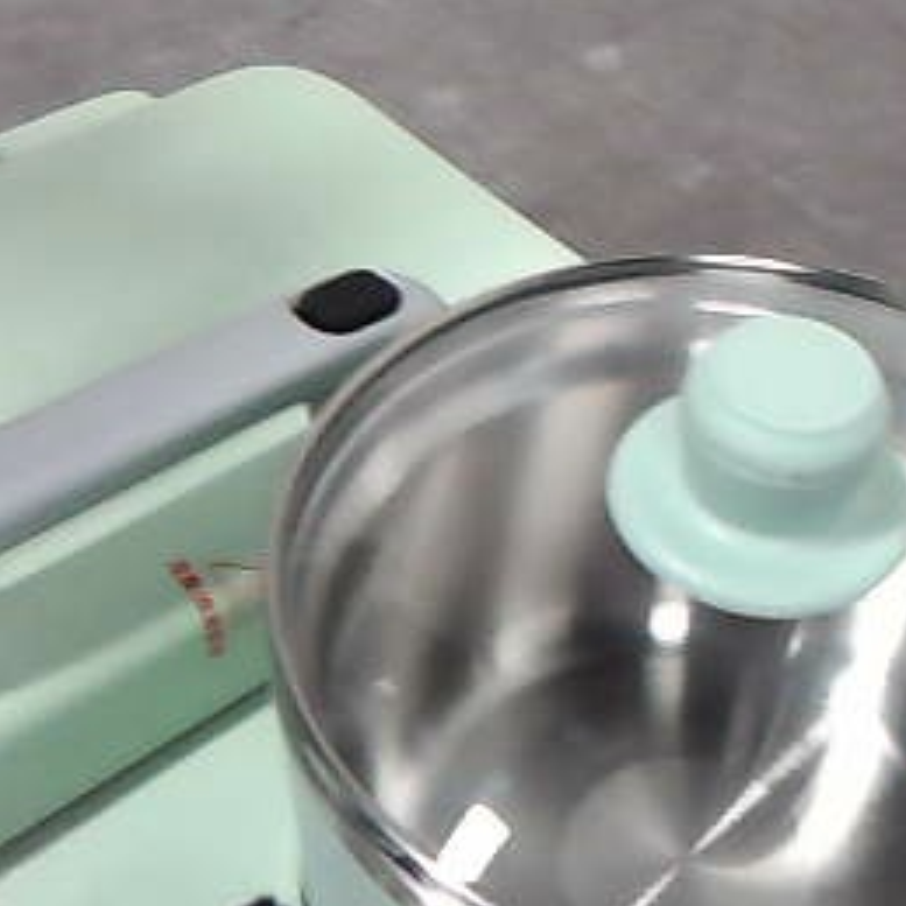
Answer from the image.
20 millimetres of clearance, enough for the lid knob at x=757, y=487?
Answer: No
